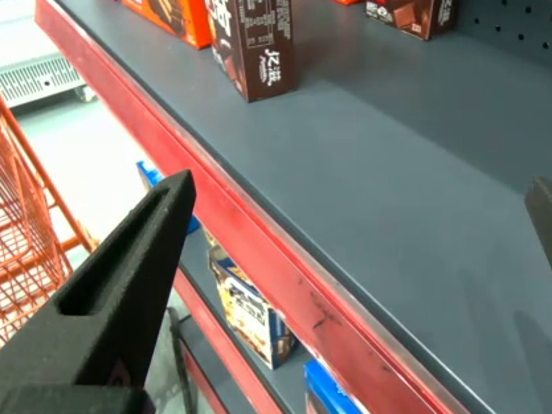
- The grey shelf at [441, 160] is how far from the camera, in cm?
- 30.5cm
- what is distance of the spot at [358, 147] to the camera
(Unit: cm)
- 32.4cm
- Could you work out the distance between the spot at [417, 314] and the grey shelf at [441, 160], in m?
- 0.128m
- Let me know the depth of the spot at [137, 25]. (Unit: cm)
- 50.1cm
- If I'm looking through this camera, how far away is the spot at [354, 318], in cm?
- 23.4cm
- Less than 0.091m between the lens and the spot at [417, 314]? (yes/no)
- no
